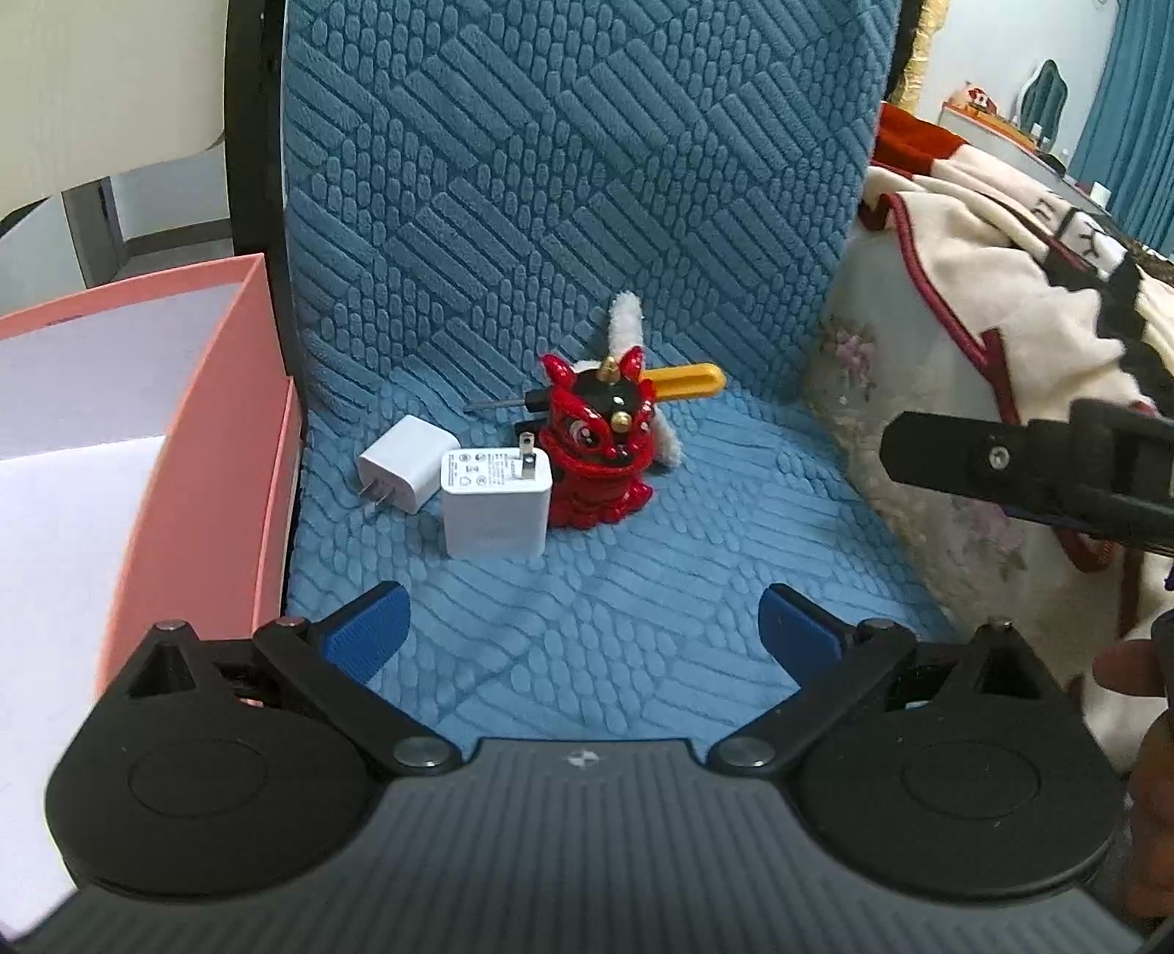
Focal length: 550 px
**Is it wrong to say that the blue quilted chair seat located at (491,166) sits right of the yellow-handled screwdriver located at (682,382) from the camera's point of view?**
Yes

**If your eyes travel down the frame, which of the blue quilted chair seat located at (491,166) or the smaller charger located at (495,492) is the final one they meet?**
The smaller charger

**Viewing this photo on a small screen that starts at the top and scrolls down, which of the smaller charger located at (495,492) or the blue quilted chair seat located at (491,166) comes into view first?**
The blue quilted chair seat

